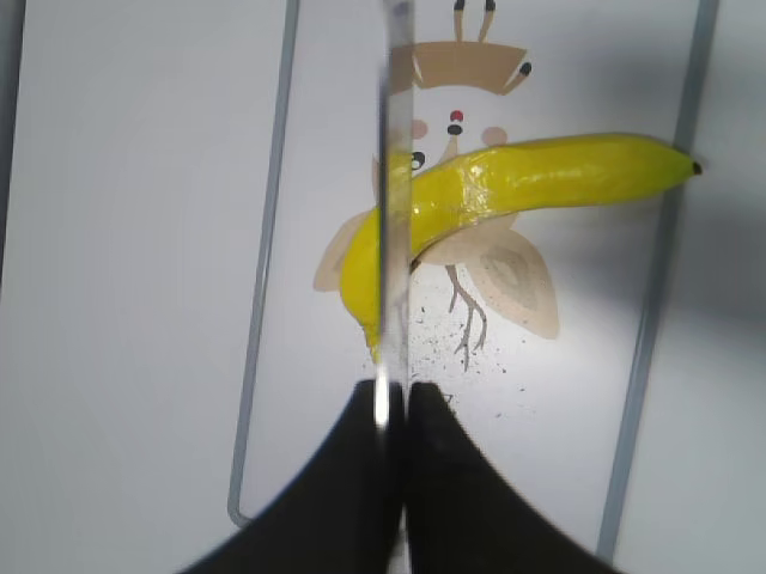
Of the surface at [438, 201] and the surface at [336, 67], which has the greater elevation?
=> The surface at [438, 201].
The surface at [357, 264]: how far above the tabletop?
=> 0.033 meters.
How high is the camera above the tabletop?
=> 0.316 meters.
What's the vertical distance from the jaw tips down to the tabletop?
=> 0.207 meters.
